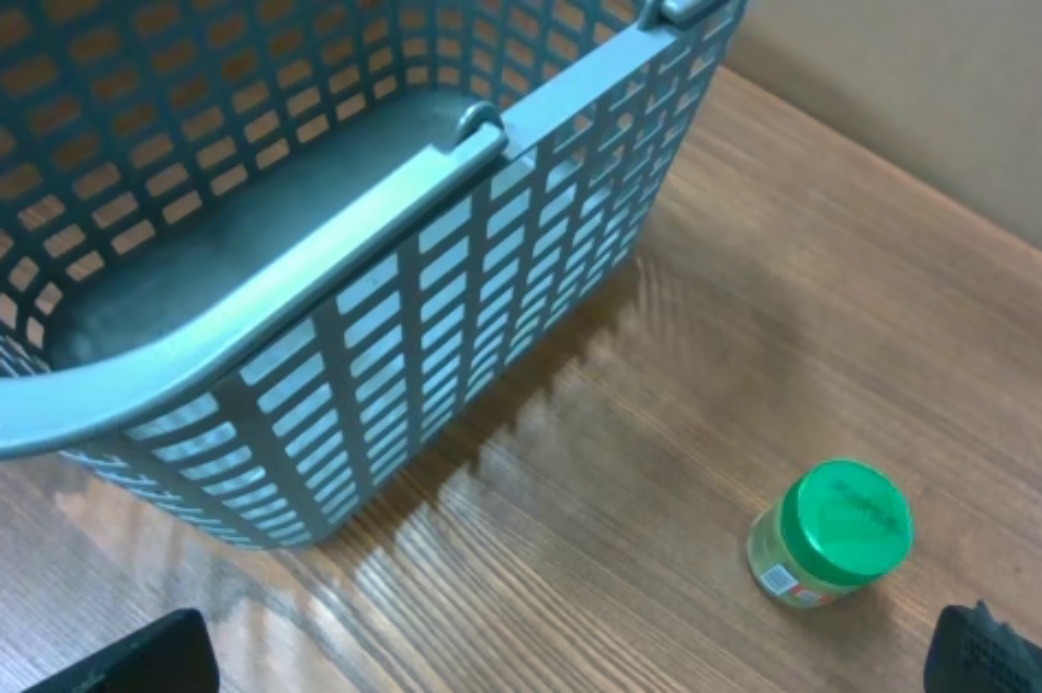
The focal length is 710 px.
Input: To set a cup down as far from the jar as possible, which side of the image should it go on, right or left?
Output: left
Input: Which way should the jar slide to get farther from the centre of the photo, right or left?
Output: right
Input: To tow the grey basket near 248,216 further from the centre of the photo, which side of it should the rope be tied to, right or left?
Output: left
